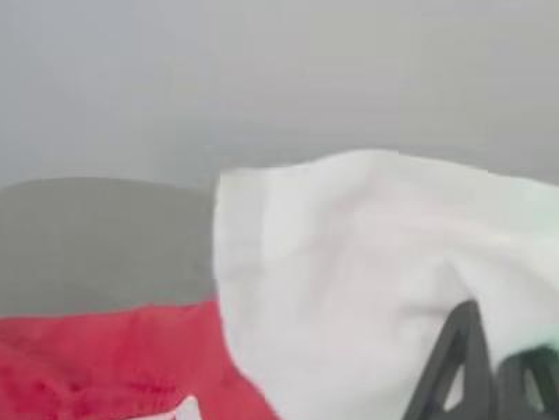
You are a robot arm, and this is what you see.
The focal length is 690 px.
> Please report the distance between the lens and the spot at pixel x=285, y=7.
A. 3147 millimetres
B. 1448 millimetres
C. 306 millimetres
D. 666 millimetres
D
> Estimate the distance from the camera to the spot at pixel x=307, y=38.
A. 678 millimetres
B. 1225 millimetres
A
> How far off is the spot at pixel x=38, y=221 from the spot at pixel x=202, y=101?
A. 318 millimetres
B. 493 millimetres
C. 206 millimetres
C
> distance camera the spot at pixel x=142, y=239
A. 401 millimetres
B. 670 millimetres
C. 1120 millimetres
B
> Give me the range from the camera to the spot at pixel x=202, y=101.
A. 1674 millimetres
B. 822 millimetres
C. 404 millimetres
B
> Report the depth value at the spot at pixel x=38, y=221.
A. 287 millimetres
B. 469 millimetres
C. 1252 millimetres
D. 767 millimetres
D
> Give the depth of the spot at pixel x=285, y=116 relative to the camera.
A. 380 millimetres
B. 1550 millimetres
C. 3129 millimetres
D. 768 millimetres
D
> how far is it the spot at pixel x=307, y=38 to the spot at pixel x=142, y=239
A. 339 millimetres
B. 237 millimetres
B
